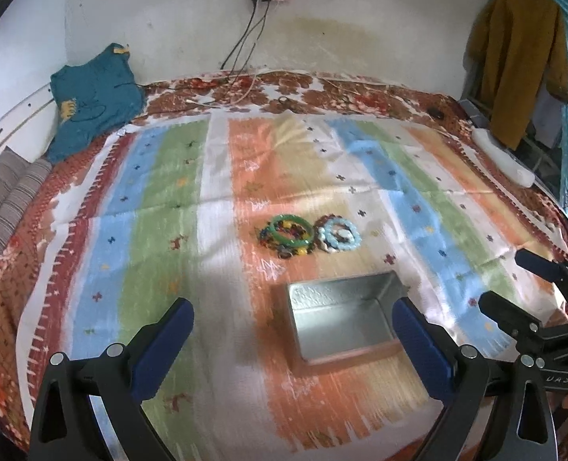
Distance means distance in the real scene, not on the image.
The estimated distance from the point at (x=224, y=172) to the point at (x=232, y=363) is 379 millimeters.
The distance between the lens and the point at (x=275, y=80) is 884 millimeters.
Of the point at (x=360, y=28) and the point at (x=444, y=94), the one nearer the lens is the point at (x=360, y=28).
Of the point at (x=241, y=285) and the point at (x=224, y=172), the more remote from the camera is the point at (x=224, y=172).
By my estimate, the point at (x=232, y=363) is 243 millimeters from the camera.
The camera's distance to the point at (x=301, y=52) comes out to 869 millimeters.
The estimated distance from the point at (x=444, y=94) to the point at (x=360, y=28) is 599 millimeters.
